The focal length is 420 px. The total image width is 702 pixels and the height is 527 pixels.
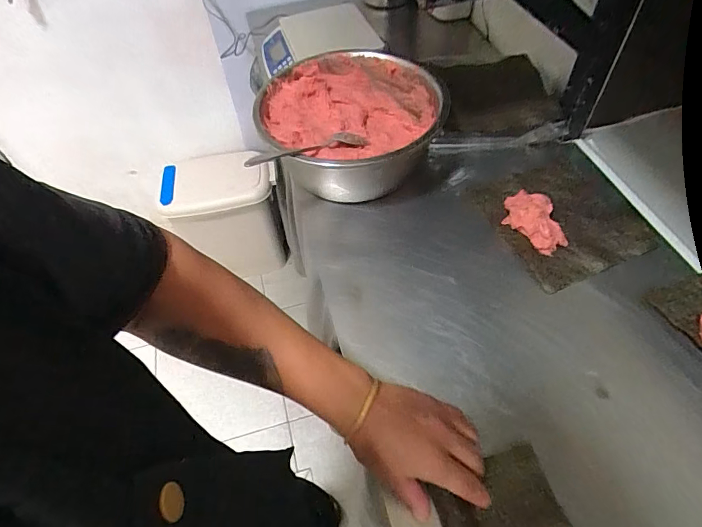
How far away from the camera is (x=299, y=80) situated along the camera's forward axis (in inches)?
27.17

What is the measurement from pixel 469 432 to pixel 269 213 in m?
1.039

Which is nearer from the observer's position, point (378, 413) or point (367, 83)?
point (378, 413)

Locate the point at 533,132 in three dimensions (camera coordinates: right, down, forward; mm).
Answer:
(303, -216, 703)

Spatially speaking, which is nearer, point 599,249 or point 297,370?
point 297,370

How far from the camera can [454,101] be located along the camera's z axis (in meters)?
0.737

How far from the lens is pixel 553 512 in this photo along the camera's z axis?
417 mm

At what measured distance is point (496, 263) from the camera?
593 millimetres

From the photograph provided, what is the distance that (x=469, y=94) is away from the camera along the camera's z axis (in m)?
0.772

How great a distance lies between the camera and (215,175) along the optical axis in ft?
4.355

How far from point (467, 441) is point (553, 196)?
429 millimetres

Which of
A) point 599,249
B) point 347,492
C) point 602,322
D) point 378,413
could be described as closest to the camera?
point 378,413

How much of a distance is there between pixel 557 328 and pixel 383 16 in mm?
946

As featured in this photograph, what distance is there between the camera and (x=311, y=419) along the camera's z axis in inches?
48.03

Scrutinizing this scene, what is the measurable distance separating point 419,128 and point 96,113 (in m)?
0.981

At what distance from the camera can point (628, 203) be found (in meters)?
0.641

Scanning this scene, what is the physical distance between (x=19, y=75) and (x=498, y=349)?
3.996ft

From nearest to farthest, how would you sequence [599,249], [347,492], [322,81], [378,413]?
[378,413], [599,249], [322,81], [347,492]

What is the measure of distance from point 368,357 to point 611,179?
49.3 centimetres

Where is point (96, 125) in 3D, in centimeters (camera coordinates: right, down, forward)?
(-71.4, -38.8, 118.9)

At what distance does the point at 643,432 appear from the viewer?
454 millimetres

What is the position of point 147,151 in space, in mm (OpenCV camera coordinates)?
(-623, -341, 1298)
